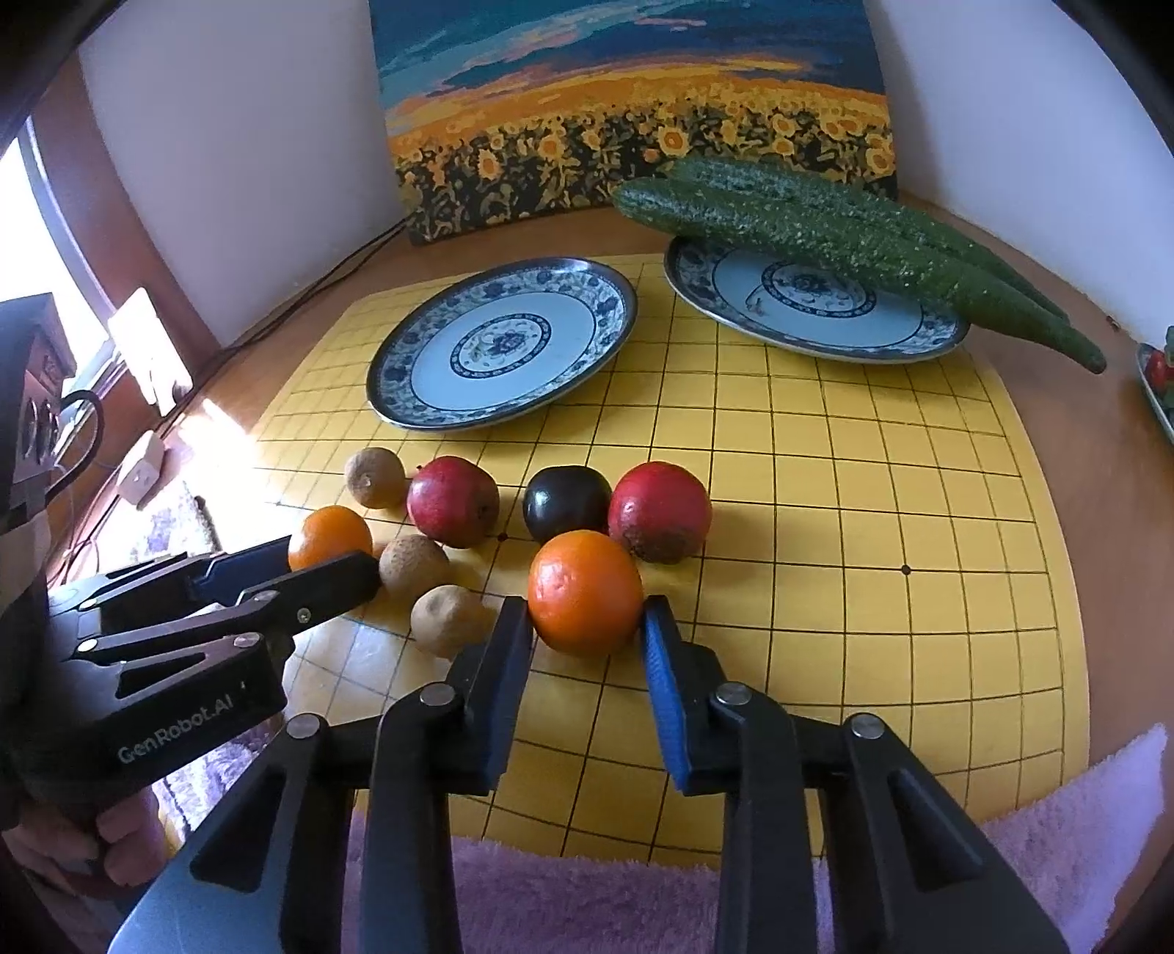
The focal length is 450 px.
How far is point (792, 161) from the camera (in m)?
0.291
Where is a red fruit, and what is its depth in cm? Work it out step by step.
Pixel: (662, 511)
Endpoints: (612, 493), (707, 531)
Span in the image = sqrt((707 - 612)**2 + (531 - 493)**2) = 102 px
True span ~ 2.9 cm
Distance = focal length * true span / span in the image = 450 * 2.9 / 102 = 12.8 cm
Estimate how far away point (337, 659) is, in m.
0.142
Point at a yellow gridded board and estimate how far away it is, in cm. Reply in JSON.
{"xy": [882, 564], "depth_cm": 12.4}
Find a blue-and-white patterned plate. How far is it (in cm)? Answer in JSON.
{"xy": [507, 339], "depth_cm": 22.9}
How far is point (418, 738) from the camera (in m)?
0.064
